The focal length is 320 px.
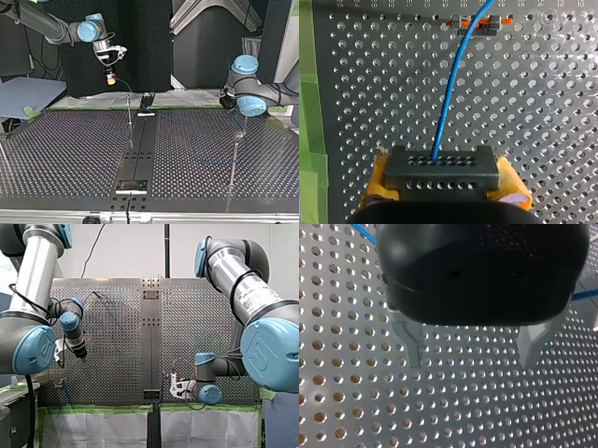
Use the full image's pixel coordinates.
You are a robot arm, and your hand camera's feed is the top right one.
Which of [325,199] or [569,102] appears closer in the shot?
[569,102]

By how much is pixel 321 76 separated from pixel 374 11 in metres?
0.103

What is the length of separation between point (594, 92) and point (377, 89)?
0.245 metres

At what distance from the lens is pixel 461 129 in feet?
1.252

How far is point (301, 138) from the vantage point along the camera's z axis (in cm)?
40.6

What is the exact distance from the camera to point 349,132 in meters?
0.397

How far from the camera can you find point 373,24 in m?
0.364

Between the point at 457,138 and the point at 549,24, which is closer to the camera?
the point at 549,24

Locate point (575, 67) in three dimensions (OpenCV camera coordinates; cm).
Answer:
(13.7, -4.8, 35.2)

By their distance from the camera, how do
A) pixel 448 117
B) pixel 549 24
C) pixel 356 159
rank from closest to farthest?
pixel 549 24, pixel 448 117, pixel 356 159

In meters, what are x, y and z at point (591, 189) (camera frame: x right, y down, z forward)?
(0.169, 0.092, 0.383)

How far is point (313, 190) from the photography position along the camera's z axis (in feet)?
1.385

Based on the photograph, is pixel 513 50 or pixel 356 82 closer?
pixel 513 50

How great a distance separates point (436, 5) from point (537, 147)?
19.8 cm

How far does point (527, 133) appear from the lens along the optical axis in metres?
0.375

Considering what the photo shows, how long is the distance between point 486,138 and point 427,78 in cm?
10.0

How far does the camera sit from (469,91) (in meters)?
0.370

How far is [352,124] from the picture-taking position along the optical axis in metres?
0.394

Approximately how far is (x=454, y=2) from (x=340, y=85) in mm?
166

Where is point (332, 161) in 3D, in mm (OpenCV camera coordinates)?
(-152, 64, 409)

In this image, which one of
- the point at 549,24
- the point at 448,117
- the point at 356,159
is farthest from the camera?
the point at 356,159

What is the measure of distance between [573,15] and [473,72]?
0.383ft

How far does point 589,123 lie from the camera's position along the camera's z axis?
365 millimetres
